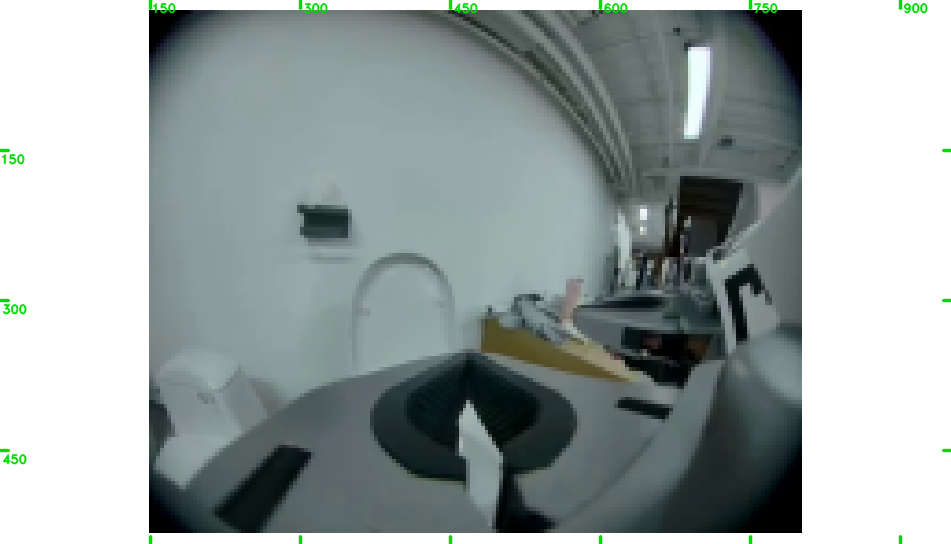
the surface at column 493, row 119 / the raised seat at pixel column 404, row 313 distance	1145 mm
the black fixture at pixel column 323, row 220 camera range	427 mm
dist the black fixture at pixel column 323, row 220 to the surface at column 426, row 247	419 mm
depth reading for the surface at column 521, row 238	1095 mm
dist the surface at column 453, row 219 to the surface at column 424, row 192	186 mm
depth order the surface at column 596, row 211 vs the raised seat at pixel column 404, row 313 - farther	the surface at column 596, row 211
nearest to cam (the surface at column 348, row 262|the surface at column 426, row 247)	the surface at column 348, row 262
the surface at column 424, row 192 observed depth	662 mm
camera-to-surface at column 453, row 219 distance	773 mm
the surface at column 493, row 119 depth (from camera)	794 mm
